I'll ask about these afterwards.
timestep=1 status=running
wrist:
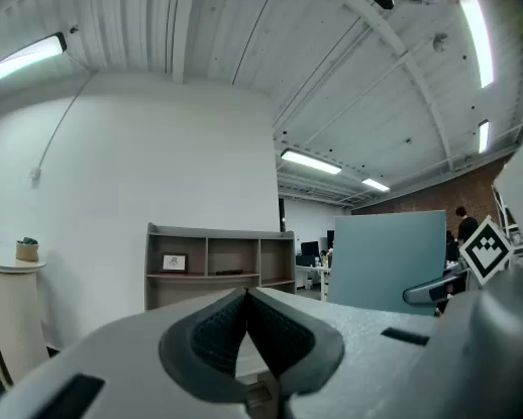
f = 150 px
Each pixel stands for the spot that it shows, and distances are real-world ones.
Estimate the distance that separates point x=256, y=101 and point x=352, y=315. approx. 1.8 m
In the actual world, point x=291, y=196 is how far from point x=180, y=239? approx. 3.7 m
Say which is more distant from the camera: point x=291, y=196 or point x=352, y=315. point x=291, y=196
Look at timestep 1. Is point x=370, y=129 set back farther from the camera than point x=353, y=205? no
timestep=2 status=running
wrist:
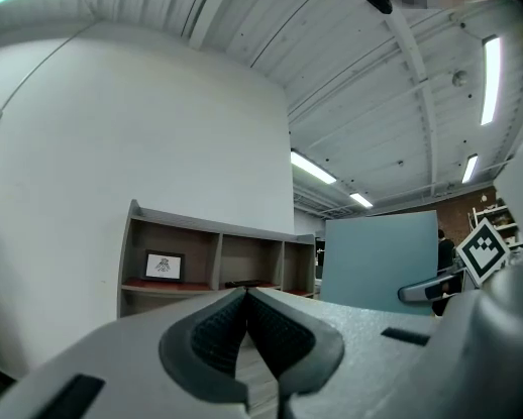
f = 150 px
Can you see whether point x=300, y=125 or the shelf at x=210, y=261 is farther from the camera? point x=300, y=125
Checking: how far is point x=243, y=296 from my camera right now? approx. 0.1 m
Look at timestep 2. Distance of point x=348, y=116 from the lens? approx. 1.7 m
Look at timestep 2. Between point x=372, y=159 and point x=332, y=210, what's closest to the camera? point x=372, y=159
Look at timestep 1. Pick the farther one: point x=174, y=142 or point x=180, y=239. point x=174, y=142
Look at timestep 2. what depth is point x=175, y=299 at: approx. 0.5 m
